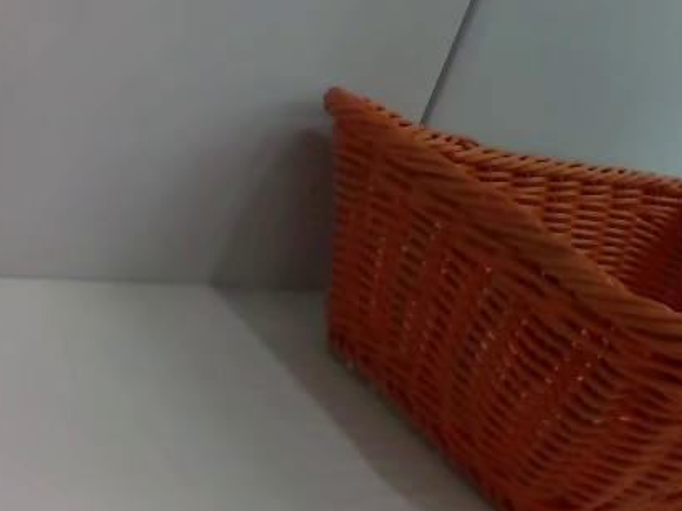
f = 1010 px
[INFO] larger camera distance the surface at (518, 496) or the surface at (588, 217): The surface at (588, 217)
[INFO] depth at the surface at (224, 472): 0.322m
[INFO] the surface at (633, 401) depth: 0.310m
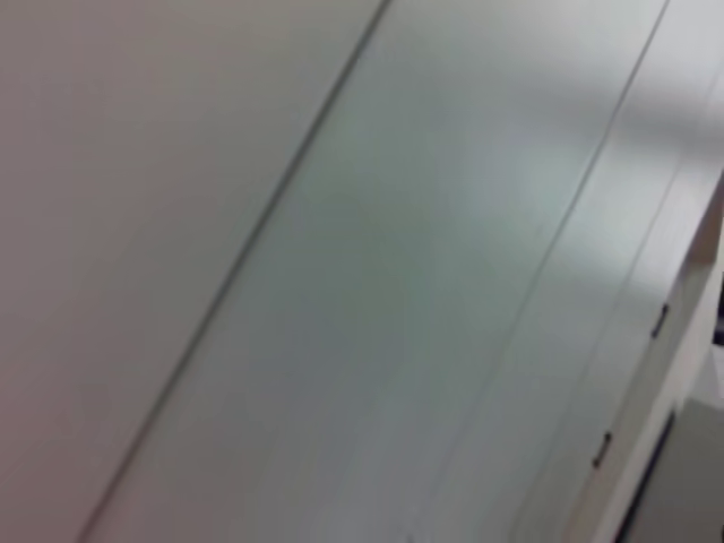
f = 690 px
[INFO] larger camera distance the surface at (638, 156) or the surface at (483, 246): The surface at (638, 156)
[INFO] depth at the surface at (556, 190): 0.599m
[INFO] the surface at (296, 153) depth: 0.324m
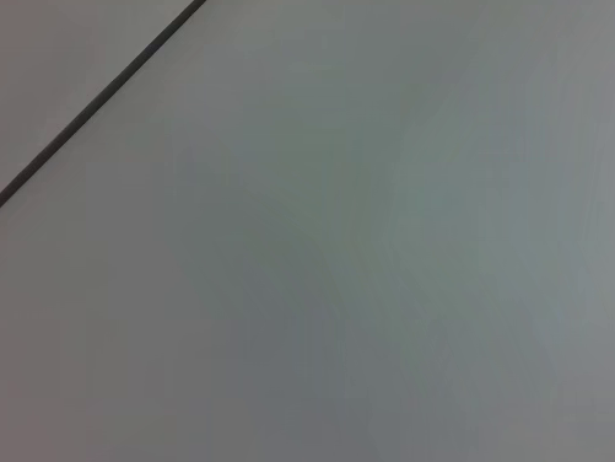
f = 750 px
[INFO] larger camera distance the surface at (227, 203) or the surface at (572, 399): The surface at (572, 399)
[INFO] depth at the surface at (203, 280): 0.326m
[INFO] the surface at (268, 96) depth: 0.353m
